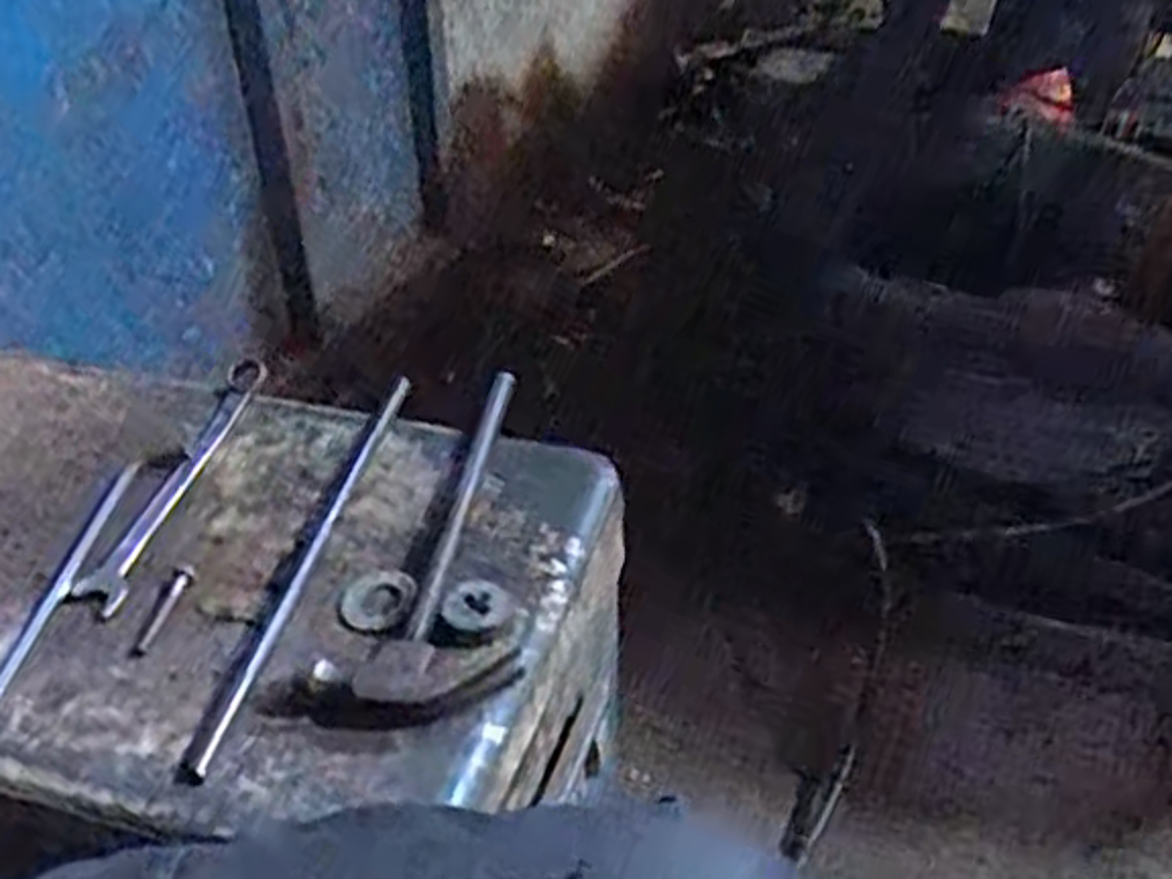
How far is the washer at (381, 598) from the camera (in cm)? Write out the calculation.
Edge pixels: (339, 598), (414, 598)
Actual size parallel to the image plane ≈ 4.2 cm
Size in the image = 414 - 339 = 75 px
Focal length ≈ 1160 px
Depth = focal length · actual size / size in the image = 1160 · 4.2 / 75 = 65.0 cm
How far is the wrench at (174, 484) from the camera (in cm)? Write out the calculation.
Edge pixels: (263, 363), (94, 596)
Actual size parallel to the image plane ≈ 18.2 cm
Size in the image = √((263 - 94)² + (596 - 363)²) = 288 px
Depth = focal length · actual size / size in the image = 1160 · 18.2 / 288 = 73.3 cm
